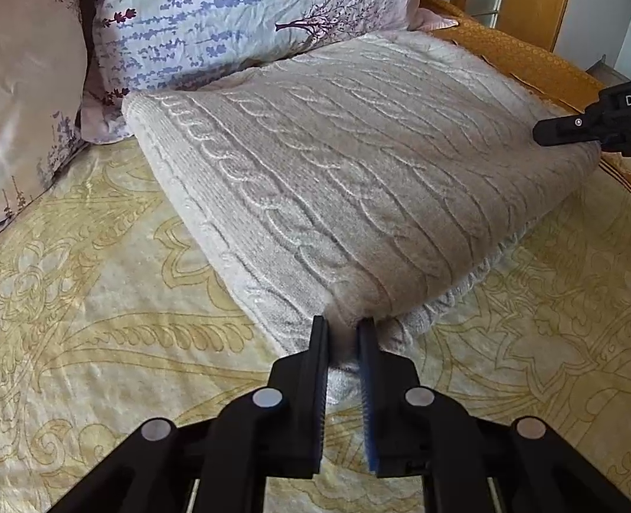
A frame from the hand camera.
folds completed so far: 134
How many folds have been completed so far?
134 folds
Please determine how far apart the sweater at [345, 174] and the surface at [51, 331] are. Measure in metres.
0.175
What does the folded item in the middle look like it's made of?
It looks like it's made of a soft, cable-knit fabric.
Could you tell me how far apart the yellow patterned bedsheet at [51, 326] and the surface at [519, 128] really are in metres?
0.302
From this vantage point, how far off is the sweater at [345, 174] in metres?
0.144
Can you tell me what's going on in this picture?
Black grippers are holding a folded beige cable-knit item on a bed with a yellow patterned cover and printed pillows.
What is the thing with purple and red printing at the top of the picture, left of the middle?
a pillow
